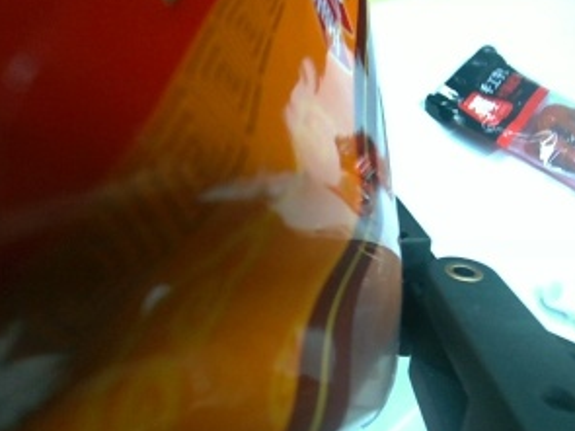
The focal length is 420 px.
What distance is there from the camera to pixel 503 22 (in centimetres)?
43.4

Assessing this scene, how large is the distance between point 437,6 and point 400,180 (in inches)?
9.91

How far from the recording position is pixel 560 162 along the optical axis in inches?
12.17

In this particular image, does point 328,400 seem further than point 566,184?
No

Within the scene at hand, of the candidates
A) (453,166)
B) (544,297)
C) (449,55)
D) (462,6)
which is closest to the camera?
(544,297)

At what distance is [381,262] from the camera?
0.077m

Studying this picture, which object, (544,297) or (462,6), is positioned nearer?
(544,297)

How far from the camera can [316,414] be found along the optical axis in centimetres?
6.4

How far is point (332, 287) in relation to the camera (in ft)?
0.219

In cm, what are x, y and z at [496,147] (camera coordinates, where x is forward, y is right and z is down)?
(31.9, 15.4, -5.0)

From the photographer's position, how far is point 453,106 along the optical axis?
1.063ft

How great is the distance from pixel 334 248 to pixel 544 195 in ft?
0.935

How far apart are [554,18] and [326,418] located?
1.750ft

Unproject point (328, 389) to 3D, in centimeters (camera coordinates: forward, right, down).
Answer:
(6.6, 0.6, 2.7)

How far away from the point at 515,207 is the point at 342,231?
25.8 centimetres

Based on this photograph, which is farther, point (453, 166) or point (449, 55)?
point (449, 55)

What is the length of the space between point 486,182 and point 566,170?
6.5 cm

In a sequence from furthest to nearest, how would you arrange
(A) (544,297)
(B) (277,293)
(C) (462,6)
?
(C) (462,6) → (A) (544,297) → (B) (277,293)

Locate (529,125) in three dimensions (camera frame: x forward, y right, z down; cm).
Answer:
(32.0, 17.9, -6.6)

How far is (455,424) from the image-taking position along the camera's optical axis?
0.069m

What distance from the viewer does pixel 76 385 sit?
1.80 inches

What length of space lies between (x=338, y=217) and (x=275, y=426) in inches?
1.31

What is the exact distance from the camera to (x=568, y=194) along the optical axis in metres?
0.302
